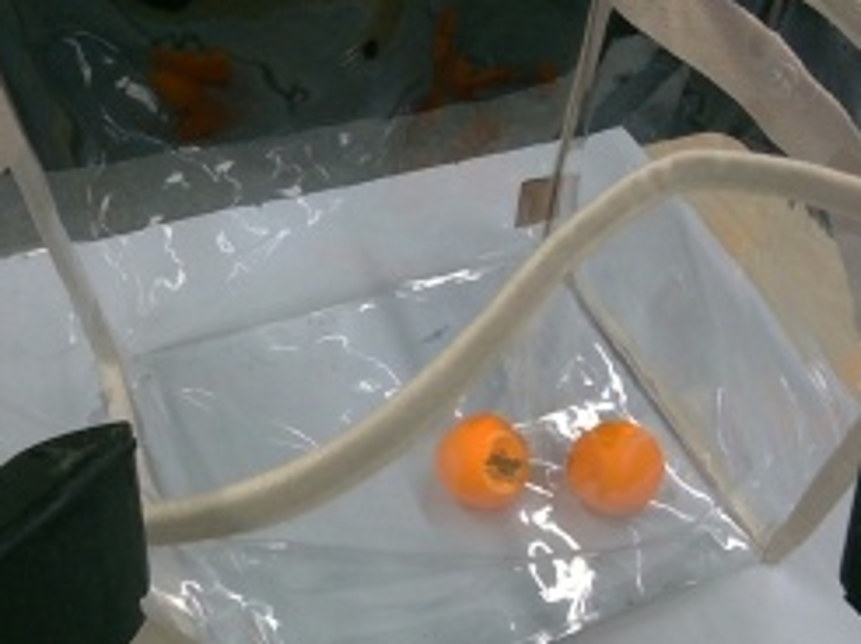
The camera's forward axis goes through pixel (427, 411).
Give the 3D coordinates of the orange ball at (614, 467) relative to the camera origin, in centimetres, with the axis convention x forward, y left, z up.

(31.4, -7.7, -2.3)

